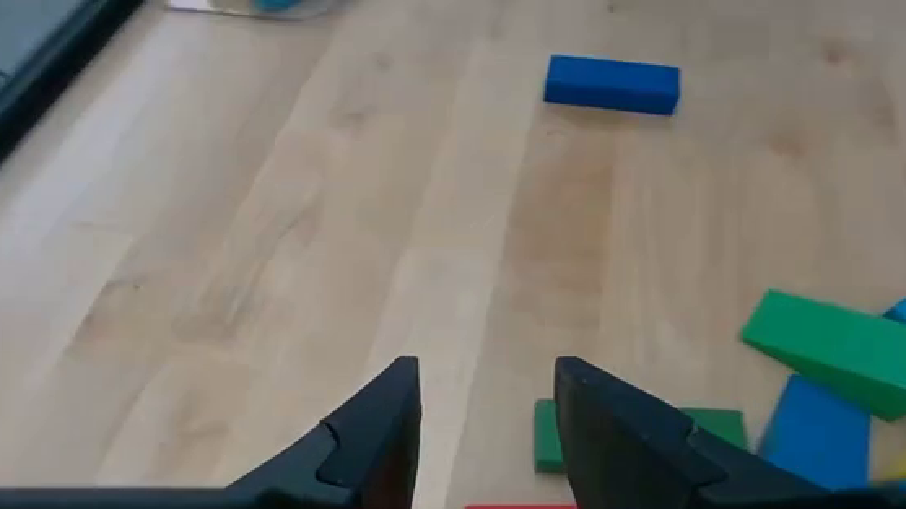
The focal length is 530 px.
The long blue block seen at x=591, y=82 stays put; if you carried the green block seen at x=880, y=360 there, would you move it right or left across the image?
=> left
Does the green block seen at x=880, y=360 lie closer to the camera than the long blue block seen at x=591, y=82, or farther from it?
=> closer
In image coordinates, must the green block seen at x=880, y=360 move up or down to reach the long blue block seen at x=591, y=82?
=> up
